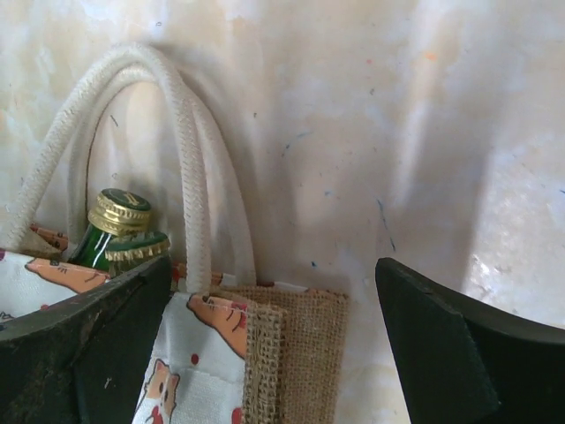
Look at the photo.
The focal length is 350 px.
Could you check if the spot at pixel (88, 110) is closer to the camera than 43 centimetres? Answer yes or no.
yes

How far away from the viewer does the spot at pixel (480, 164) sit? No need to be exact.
approx. 13 centimetres

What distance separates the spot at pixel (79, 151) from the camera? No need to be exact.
approx. 20 centimetres

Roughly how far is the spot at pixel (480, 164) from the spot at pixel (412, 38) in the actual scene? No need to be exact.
approx. 5 centimetres

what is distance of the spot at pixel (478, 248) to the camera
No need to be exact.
approx. 14 centimetres

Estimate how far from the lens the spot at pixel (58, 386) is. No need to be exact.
approx. 7 centimetres

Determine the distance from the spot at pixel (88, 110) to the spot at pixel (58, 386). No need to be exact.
approx. 16 centimetres

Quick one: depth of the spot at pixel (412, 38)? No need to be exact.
approx. 13 centimetres

